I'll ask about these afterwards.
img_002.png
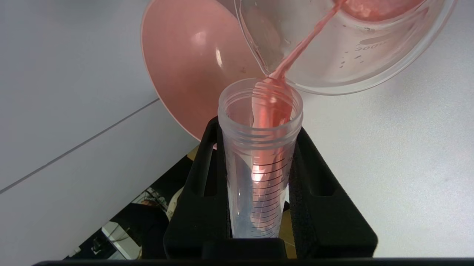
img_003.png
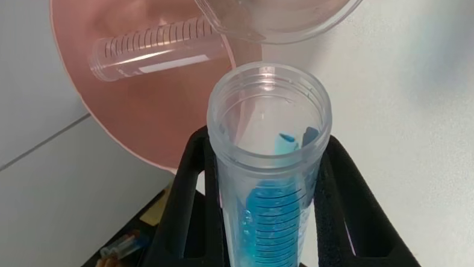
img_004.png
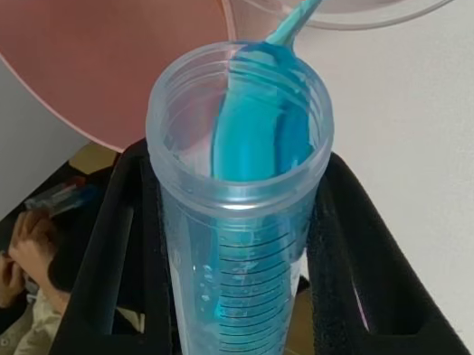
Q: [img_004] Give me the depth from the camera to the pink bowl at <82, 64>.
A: About 275 mm.
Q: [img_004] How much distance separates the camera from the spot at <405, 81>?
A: About 252 mm.
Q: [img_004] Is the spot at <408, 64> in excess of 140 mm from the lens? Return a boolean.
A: True
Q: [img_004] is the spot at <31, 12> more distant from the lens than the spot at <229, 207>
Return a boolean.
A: True
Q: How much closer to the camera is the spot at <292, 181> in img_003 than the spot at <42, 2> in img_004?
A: 164 mm.
